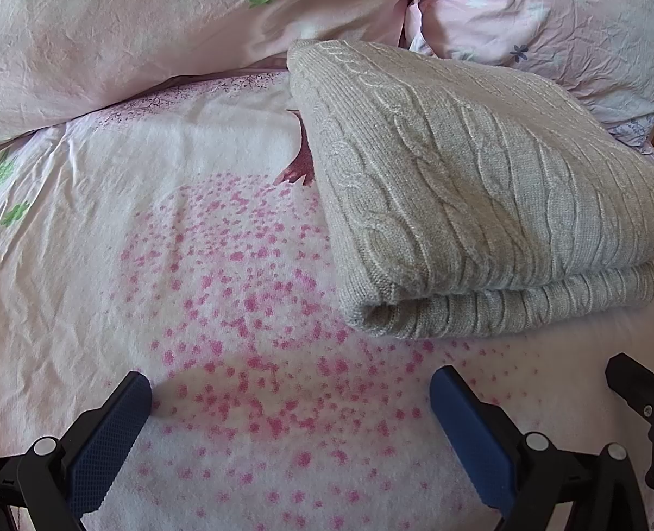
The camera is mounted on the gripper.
Would the sheet at (249, 359) be more than 4.6 centimeters from the camera in this shot? Return a boolean.
True

Can you tell how far point (373, 509) is from the camera? In cm, please. Leave out the unit.
8.3

Does the camera see point (529, 334) from a shorter distance than point (111, 374)? Return a boolean.
False

Tell me the distance from the viewpoint to point (158, 448). In cm, please. Leave out the unit.
9.0

